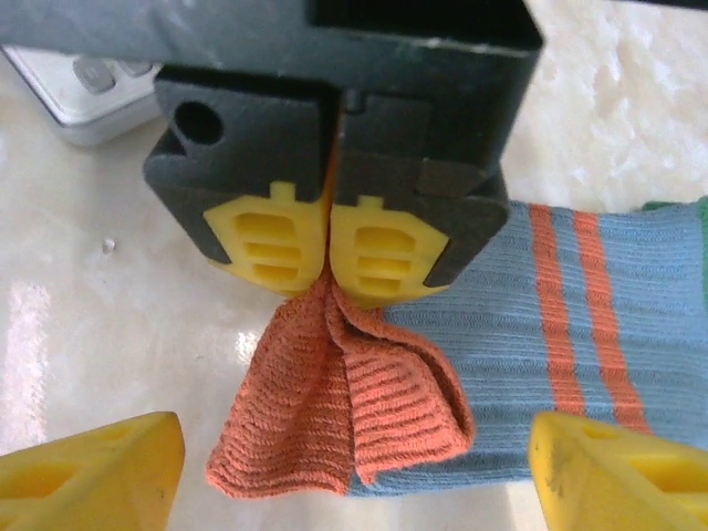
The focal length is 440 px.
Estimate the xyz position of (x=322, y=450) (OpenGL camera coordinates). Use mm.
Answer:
(-8, -47, -112)

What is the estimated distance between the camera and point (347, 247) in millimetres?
77

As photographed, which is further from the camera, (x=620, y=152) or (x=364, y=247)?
(x=620, y=152)

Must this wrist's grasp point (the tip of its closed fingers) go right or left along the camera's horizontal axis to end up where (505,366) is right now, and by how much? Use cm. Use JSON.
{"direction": "right", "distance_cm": 4.7}

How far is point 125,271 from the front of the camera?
0.403 ft

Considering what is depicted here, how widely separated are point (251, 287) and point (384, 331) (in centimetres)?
4.8

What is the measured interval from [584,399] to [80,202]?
0.17 metres

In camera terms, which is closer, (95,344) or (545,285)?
(95,344)

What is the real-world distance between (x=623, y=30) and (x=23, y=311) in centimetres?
27.2

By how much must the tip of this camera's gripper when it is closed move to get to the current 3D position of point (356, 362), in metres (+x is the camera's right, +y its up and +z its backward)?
(0.000, 0.012, -0.018)

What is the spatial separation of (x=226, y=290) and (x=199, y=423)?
0.04m

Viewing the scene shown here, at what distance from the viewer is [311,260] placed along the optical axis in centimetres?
8.7

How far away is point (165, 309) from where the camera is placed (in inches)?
4.83

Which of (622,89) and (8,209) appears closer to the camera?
(8,209)

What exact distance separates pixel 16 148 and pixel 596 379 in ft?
0.64

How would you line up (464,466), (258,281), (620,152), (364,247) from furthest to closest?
(620,152) > (464,466) > (258,281) > (364,247)

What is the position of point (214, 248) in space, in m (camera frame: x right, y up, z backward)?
(-0.027, 0.004, -0.085)

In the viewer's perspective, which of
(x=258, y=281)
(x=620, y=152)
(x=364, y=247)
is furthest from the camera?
(x=620, y=152)

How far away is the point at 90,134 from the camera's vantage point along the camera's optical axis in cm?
12.3

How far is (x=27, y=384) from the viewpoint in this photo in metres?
0.11

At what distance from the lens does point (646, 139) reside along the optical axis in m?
0.19

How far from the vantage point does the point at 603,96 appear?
19.4 cm

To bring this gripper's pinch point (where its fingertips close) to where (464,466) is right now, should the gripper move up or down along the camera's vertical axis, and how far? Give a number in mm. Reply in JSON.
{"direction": "down", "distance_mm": 22}

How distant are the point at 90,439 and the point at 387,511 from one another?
8.3 centimetres

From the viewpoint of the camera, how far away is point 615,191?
0.18 metres

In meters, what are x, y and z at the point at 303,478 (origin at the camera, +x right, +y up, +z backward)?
(-0.013, -0.053, -0.110)

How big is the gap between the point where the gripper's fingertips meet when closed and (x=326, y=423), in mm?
22
